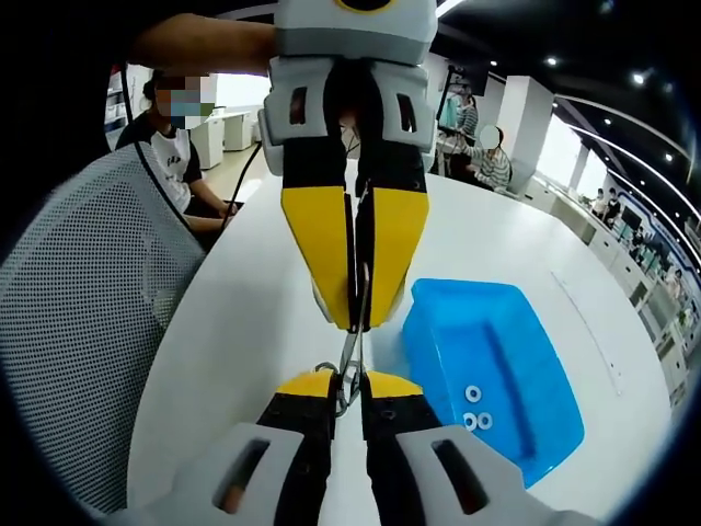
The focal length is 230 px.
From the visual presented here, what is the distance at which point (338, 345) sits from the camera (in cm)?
17.8

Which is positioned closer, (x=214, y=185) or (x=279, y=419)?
(x=279, y=419)

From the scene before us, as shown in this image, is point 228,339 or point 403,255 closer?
point 403,255

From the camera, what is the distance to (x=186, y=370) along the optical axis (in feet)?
0.429

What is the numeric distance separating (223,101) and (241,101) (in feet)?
1.286

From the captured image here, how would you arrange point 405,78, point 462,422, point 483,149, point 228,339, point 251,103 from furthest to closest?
point 251,103 → point 483,149 → point 228,339 → point 462,422 → point 405,78

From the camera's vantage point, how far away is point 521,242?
40.5cm

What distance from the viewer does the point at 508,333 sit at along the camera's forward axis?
18.3 cm

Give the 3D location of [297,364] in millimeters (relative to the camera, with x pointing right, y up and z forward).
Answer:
(-41, -72, 159)

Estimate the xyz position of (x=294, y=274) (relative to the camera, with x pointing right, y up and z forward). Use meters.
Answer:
(-0.060, -0.007, 0.233)

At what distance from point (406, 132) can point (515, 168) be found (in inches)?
98.81

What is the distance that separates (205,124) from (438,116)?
281.9cm

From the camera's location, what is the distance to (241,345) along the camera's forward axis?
161 mm

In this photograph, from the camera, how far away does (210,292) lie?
19.4cm

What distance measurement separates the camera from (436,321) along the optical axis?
19.9 centimetres

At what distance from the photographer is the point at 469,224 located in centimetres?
41.2

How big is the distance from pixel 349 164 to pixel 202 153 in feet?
10.107

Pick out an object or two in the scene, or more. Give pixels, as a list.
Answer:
- grey mesh chair [89, 330]
